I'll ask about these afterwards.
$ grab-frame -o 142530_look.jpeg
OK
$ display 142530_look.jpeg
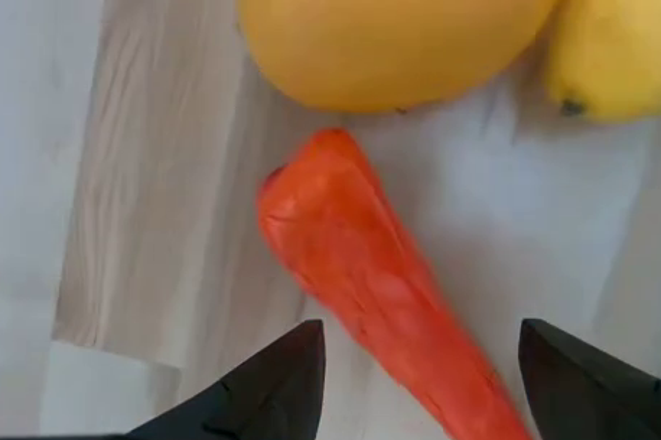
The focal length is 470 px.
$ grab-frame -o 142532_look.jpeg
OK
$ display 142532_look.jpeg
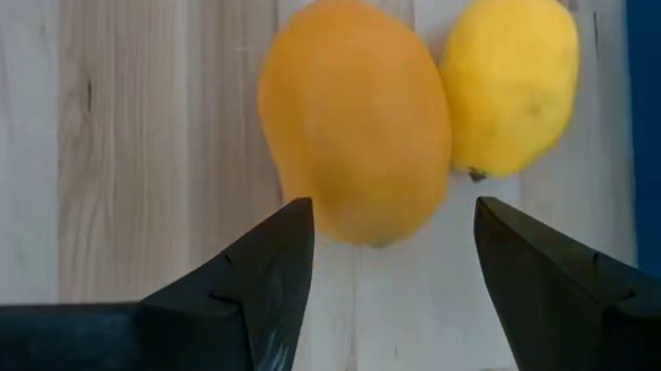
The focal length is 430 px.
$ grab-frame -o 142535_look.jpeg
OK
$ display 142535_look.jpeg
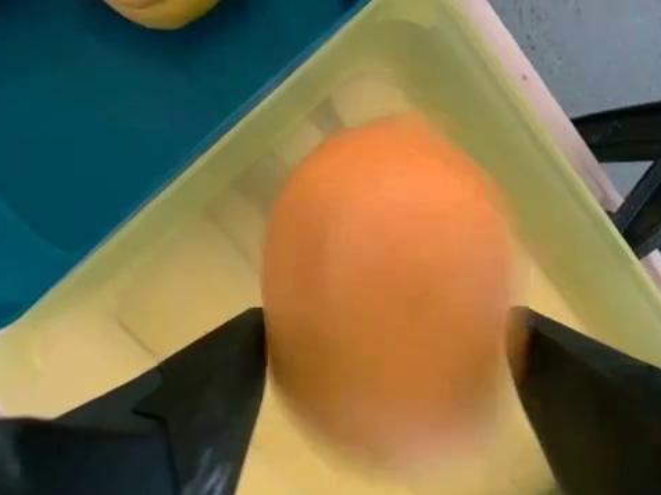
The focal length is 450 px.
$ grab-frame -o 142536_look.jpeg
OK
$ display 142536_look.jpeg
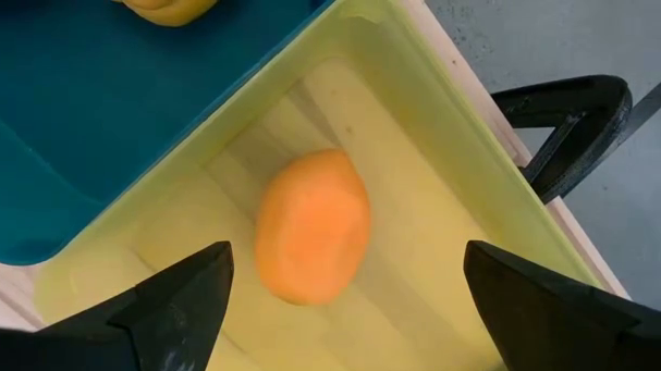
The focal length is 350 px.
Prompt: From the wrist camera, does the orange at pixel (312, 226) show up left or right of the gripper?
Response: Left.

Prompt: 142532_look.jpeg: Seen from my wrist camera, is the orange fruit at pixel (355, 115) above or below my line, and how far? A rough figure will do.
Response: Approximately 0.02 metres up.

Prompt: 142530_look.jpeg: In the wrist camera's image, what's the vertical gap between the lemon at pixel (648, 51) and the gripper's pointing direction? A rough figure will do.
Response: You need 0.06 metres up.

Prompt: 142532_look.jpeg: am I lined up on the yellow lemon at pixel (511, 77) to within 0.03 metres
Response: No

